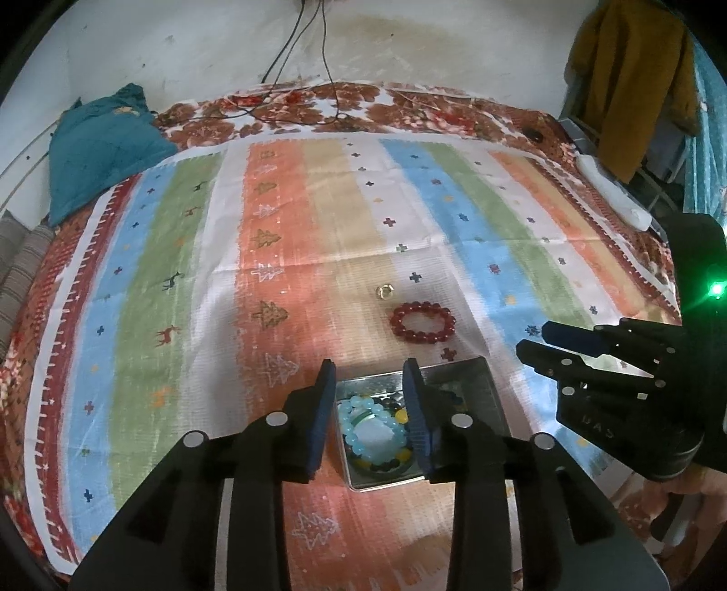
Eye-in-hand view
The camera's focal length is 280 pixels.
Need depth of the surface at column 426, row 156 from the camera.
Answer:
It's 59.4 cm away.
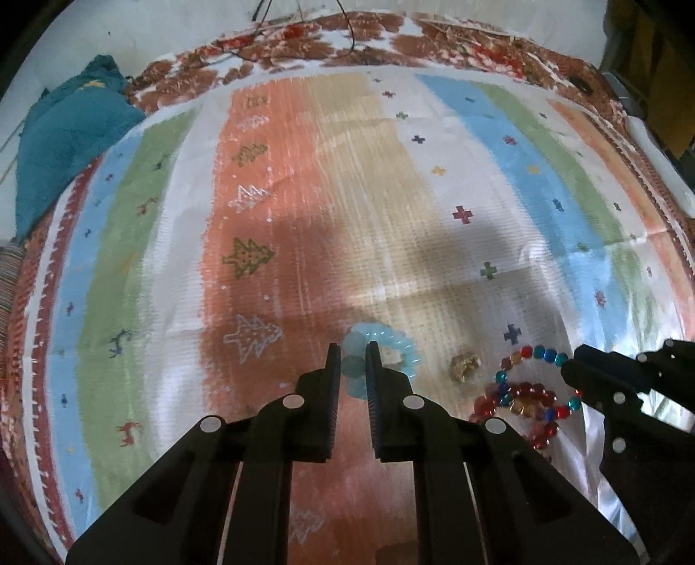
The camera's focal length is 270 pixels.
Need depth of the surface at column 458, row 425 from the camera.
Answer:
It's 7.2 cm away.
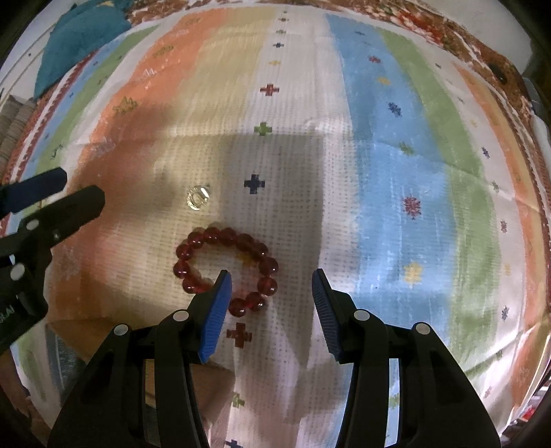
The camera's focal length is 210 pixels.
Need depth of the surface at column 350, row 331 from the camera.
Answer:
It's 7.0 cm away.
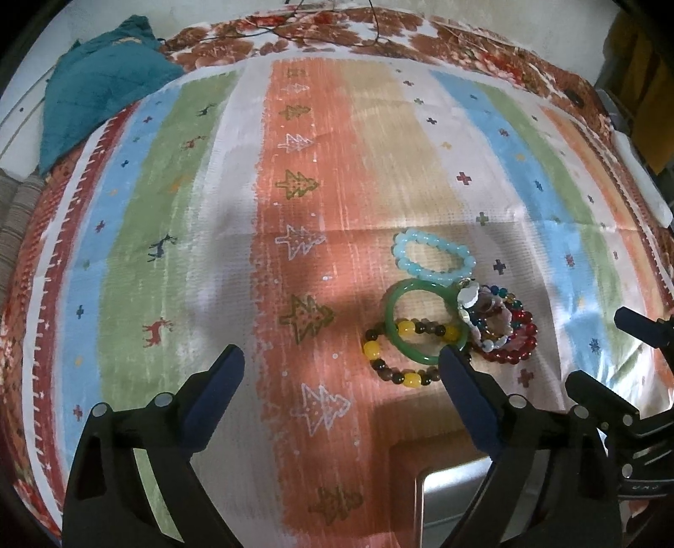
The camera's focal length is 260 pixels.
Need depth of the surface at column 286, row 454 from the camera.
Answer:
It's 15.0 cm away.
